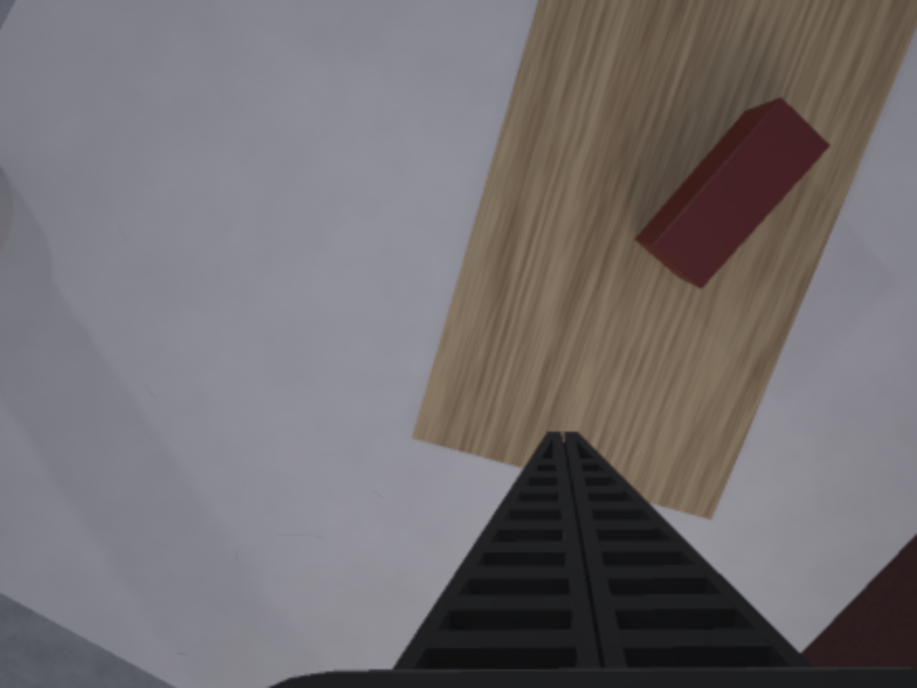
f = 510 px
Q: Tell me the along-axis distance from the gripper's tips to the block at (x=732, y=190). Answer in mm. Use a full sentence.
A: Looking down the gripper's axis, the fingertips are behind the block at (x=732, y=190) by 114 mm.
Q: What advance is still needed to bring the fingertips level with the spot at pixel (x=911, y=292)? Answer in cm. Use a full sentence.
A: Looking down the gripper's axis, the fingertips are behind the spot at pixel (x=911, y=292) by 16.0 cm.
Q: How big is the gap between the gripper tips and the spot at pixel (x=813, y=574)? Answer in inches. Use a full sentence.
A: The gap between the jaw tips and the spot at pixel (x=813, y=574) is about 11.8 in.
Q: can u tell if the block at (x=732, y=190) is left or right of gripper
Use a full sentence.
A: Relative to the gripper, the block at (x=732, y=190) is on the right.
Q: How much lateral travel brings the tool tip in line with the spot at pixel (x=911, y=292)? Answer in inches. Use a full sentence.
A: The lateral shift required before the jaws line up with the spot at pixel (x=911, y=292) is 8.8 in to the right.
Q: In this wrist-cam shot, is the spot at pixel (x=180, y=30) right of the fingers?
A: No
